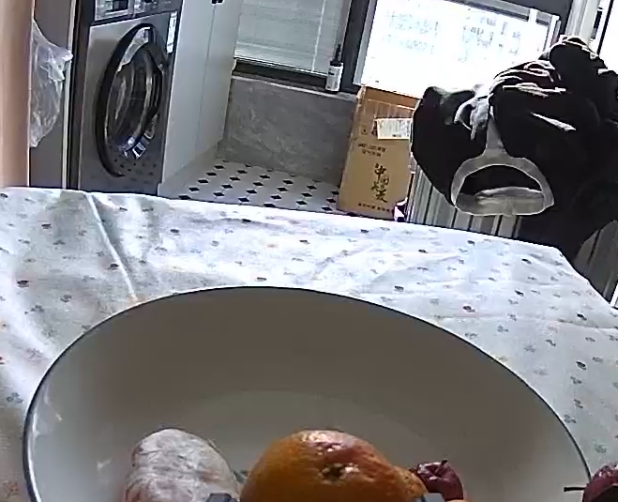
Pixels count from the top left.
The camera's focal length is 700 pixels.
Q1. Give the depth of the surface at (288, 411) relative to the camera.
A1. 0.29 m

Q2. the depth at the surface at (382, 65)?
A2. 2.79 m

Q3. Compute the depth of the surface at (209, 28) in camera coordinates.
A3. 2.39 m

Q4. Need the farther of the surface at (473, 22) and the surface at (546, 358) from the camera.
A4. the surface at (473, 22)

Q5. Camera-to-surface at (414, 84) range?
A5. 2.80 m

